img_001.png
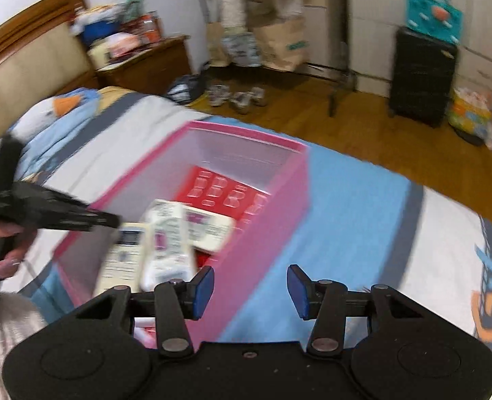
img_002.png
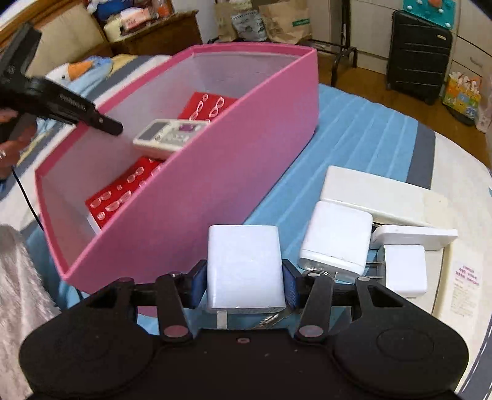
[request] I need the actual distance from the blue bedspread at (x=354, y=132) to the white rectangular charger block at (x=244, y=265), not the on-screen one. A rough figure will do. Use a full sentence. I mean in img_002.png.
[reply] Measured in 3D, the distance from the blue bedspread at (x=354, y=132) to the white rectangular charger block at (x=244, y=265) is 24 cm.
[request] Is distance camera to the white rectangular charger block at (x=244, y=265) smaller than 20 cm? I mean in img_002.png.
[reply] Yes
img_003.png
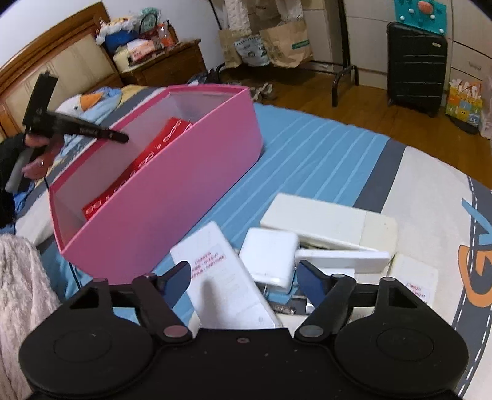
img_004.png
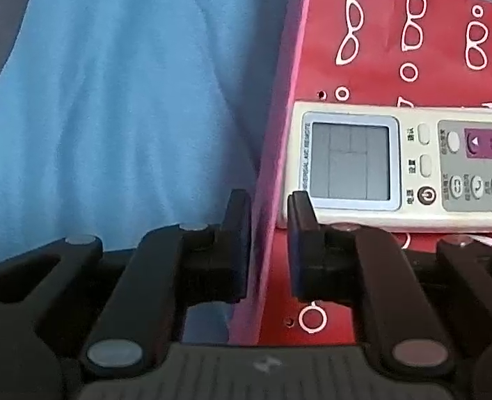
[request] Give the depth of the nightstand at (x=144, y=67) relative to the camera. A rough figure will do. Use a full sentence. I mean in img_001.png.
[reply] The z-distance from the camera to the nightstand at (x=144, y=67) is 99 cm.
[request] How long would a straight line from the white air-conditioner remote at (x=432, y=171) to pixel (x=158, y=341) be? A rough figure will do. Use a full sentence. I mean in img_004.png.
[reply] The 3D distance between the white air-conditioner remote at (x=432, y=171) and pixel (x=158, y=341) comes to 17 cm.
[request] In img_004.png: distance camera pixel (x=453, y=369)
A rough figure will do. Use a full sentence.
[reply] Pixel (x=453, y=369) sits 6 cm from the camera.
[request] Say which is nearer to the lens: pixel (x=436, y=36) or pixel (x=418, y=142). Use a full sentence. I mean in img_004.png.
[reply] Between pixel (x=436, y=36) and pixel (x=418, y=142), the lens is nearest to pixel (x=418, y=142).
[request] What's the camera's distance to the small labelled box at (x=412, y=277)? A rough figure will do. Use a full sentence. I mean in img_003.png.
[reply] Seen from the camera, the small labelled box at (x=412, y=277) lies at a depth of 16 cm.
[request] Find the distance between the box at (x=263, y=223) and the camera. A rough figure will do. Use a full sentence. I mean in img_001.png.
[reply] Relative to the camera, the box at (x=263, y=223) sits at a depth of 24 cm.
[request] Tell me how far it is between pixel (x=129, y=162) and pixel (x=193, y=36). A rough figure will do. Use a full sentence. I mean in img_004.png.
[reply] Pixel (x=129, y=162) and pixel (x=193, y=36) sit about 7 cm from each other.
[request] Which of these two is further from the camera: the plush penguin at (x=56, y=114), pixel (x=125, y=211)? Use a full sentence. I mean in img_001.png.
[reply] Looking at the plush penguin at (x=56, y=114) and pixel (x=125, y=211), the one further back is the plush penguin at (x=56, y=114).
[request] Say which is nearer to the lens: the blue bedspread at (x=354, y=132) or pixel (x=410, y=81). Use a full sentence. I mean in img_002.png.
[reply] Comparing how far the blue bedspread at (x=354, y=132) and pixel (x=410, y=81) are from the camera, the nearer is the blue bedspread at (x=354, y=132).
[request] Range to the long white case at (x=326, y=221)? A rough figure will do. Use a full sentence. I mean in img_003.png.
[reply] The range from the camera to the long white case at (x=326, y=221) is 22 cm.
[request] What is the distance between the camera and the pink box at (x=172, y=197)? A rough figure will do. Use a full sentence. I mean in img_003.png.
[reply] Seen from the camera, the pink box at (x=172, y=197) lies at a depth of 25 cm.
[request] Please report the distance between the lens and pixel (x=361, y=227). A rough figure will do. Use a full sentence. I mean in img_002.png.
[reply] Relative to the camera, pixel (x=361, y=227) sits at a depth of 16 cm.
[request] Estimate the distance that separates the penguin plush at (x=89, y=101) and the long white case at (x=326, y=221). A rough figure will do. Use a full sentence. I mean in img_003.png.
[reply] The estimated distance from the long white case at (x=326, y=221) to the penguin plush at (x=89, y=101) is 99 cm.
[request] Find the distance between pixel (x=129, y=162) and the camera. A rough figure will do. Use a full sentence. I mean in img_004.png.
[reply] Pixel (x=129, y=162) appears at a camera distance of 23 cm.
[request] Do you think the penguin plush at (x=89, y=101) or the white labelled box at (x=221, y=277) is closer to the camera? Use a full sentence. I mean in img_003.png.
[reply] Between the penguin plush at (x=89, y=101) and the white labelled box at (x=221, y=277), the one that comes first in depth is the white labelled box.
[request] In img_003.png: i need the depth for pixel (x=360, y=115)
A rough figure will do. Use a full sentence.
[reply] Pixel (x=360, y=115) lies at roughly 106 cm from the camera.
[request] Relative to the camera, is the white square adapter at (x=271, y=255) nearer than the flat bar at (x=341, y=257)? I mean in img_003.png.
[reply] No
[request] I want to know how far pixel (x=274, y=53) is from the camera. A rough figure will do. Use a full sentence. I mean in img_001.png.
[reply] Measured from the camera, pixel (x=274, y=53) is 128 cm away.
